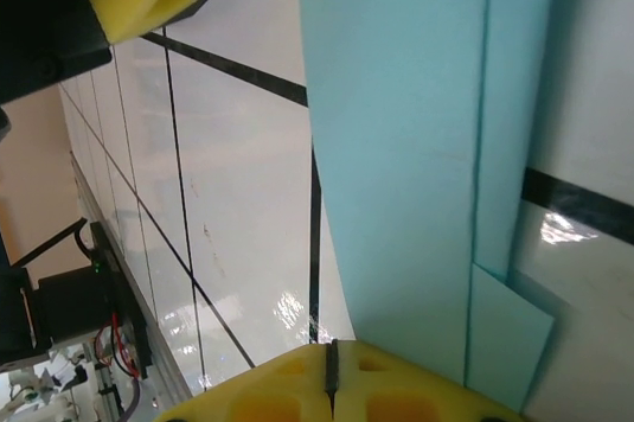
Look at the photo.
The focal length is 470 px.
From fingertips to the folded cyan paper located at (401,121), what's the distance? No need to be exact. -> 5 centimetres in a straight line.
